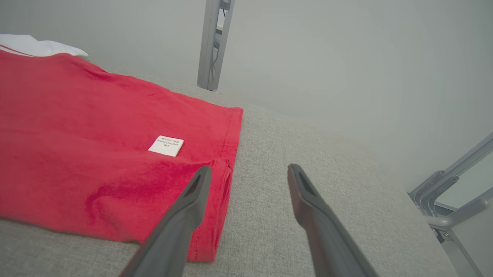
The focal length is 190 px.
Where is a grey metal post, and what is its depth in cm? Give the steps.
Position in the image: (212, 42)
Opposite edges: (201, 42), (226, 45)
Apparent size = sqrt((226 - 201)^2 + (45 - 42)^2) = 25 px
Real size ≈ 7.4 cm
Distance from the camera = focal length * real size / apparent size = 190 * 7.4 / 25 = 56.2 cm
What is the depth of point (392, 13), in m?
0.444
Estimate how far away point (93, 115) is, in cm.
19.9
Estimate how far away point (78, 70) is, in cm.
25.0
